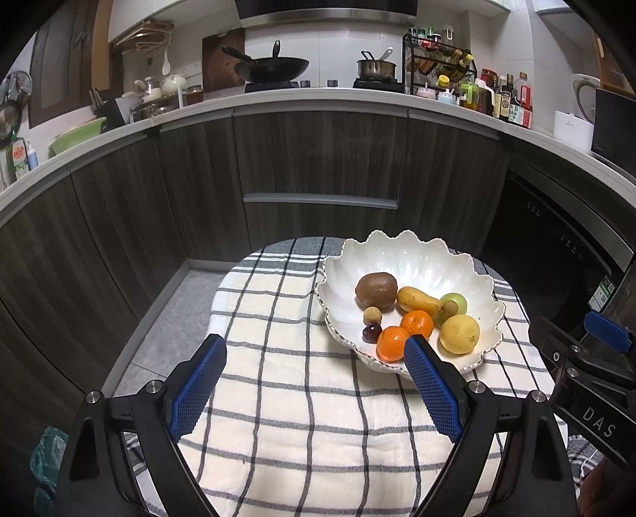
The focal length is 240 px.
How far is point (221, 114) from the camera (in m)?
0.682
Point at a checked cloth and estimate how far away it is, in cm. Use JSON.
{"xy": [286, 397], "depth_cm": 26.5}
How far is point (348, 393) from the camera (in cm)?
27.1
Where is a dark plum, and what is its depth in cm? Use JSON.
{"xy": [371, 332], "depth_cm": 31.0}
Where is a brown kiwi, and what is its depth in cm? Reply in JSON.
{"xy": [376, 290], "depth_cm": 33.9}
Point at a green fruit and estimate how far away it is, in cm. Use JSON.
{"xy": [456, 300], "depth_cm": 31.3}
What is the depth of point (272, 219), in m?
0.937
